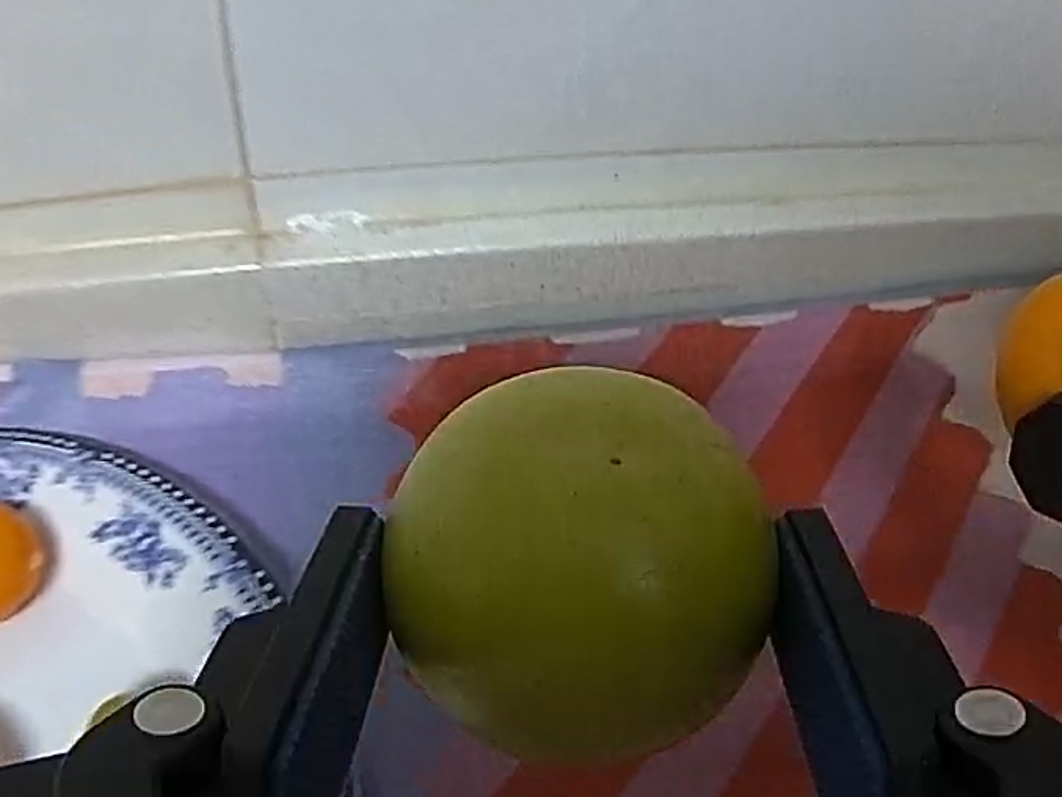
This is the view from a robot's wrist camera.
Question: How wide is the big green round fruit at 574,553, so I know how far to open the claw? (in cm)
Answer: 4.3 centimetres

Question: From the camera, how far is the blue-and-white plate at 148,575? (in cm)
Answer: 21.8 centimetres

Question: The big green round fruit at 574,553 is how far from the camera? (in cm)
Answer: 9.3 centimetres

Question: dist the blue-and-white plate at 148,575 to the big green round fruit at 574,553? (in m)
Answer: 0.172 metres

